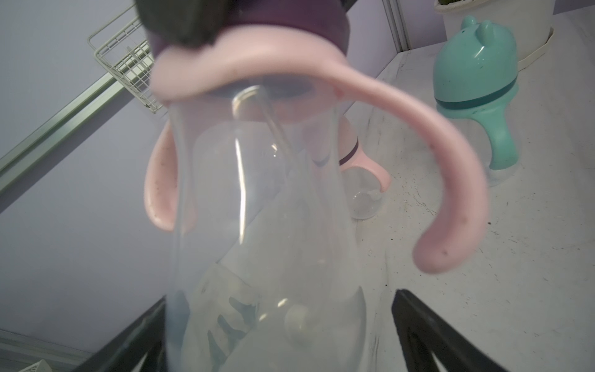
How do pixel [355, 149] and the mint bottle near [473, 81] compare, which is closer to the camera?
mint bottle near [473, 81]
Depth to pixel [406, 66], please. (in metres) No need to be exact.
0.60
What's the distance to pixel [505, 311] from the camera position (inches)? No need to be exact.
8
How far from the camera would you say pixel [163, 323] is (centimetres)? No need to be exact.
8
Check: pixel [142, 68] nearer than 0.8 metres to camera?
yes
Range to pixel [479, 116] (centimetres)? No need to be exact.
21
